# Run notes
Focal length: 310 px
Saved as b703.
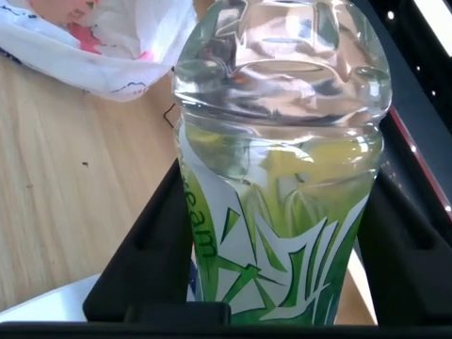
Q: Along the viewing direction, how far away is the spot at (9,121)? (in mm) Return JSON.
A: {"result_mm": 235}
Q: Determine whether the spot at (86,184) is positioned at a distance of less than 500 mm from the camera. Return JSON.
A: {"result": true}
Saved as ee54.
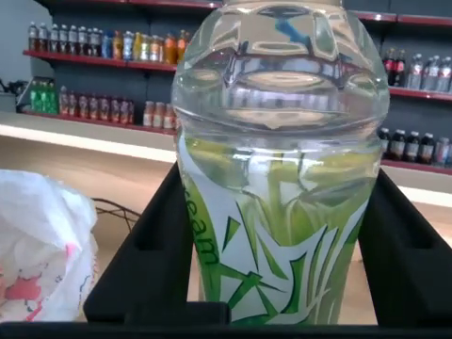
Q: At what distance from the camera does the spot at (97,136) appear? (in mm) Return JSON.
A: {"result_mm": 524}
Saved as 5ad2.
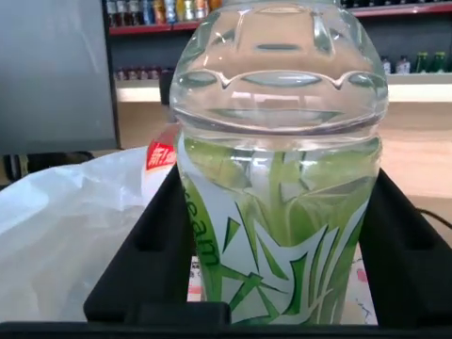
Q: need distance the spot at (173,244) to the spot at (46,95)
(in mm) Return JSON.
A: {"result_mm": 410}
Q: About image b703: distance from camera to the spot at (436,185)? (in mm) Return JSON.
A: {"result_mm": 1687}
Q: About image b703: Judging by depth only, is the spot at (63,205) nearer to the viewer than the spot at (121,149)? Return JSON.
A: {"result": true}
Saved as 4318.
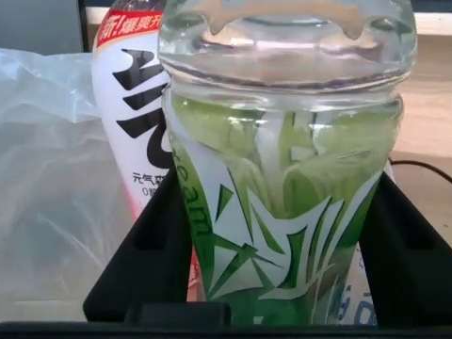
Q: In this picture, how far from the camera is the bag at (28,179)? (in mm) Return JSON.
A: {"result_mm": 216}
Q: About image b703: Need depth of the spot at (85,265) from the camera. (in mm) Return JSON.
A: {"result_mm": 232}
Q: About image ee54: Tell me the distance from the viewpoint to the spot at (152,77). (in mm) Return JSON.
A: {"result_mm": 1871}
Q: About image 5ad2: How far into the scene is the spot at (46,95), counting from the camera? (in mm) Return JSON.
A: {"result_mm": 412}
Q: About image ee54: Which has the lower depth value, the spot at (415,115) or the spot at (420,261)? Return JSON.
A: {"result": "spot at (420,261)"}
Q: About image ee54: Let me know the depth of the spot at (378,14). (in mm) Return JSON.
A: {"result_mm": 1631}
